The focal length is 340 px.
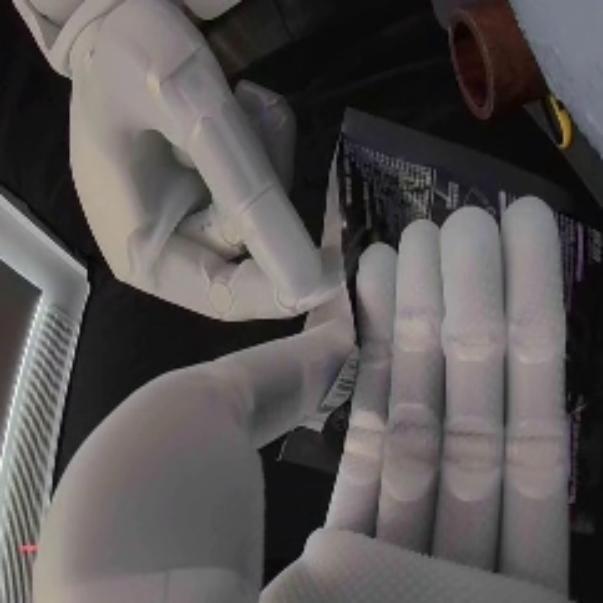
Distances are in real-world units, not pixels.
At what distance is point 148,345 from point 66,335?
2.028 ft

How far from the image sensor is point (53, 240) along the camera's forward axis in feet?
4.448

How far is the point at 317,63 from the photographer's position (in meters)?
1.016

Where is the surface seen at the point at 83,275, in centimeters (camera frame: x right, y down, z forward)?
(-107.3, -13.8, 147.7)

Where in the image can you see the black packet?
[447,180]

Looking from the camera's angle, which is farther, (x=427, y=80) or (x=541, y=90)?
(x=427, y=80)

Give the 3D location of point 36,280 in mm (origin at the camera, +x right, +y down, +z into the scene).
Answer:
(-1172, -122, 1237)

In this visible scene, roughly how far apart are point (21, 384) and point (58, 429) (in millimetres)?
217

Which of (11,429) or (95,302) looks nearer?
(11,429)

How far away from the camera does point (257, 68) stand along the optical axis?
103.4 centimetres

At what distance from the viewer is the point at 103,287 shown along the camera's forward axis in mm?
1403

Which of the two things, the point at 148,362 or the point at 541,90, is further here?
the point at 148,362

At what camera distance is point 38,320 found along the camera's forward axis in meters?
1.209

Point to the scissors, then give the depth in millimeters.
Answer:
[566,125], 279 millimeters

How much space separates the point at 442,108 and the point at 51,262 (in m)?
1.615

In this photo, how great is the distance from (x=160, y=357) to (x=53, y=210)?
0.896m

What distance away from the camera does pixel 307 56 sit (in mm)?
1003

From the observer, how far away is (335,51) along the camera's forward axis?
0.991 metres

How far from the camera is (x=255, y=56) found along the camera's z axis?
39.62 inches
